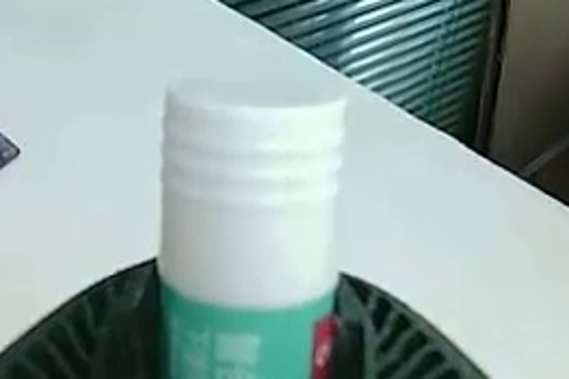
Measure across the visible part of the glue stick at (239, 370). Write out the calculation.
Physical size ≈ 2.1 cm
Edge pixels: (161, 367), (323, 375)
Size in the image = √((323 - 161)² + (375 - 367)²) = 162 px
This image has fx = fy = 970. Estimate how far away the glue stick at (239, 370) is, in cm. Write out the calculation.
Depth = focal length × physical size / size in the image = 970 × 2.1 / 162 = 12.6 cm
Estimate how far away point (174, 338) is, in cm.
12.6
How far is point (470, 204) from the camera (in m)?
0.533
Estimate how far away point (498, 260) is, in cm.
50.1
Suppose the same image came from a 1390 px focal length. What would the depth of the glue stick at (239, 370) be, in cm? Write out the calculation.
Depth = focal length × physical size / size in the image = 1390 × 2.1 / 162 = 18.0 cm
